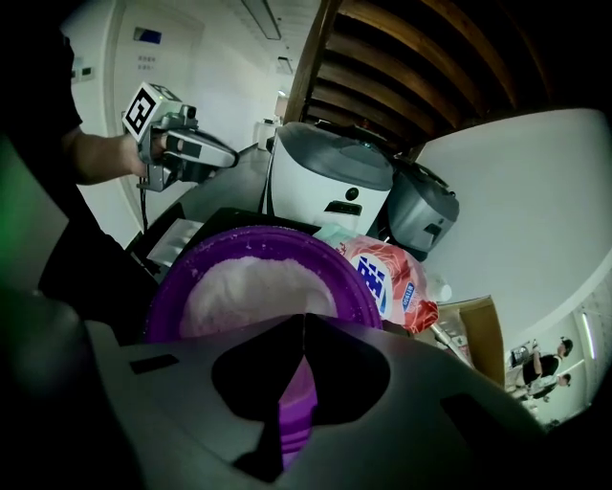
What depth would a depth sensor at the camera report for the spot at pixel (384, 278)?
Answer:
8 inches, roughly.
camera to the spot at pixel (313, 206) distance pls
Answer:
I'd say 21 inches.
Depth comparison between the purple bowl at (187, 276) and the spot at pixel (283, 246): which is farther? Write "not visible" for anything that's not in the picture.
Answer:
The spot at pixel (283, 246) is further.
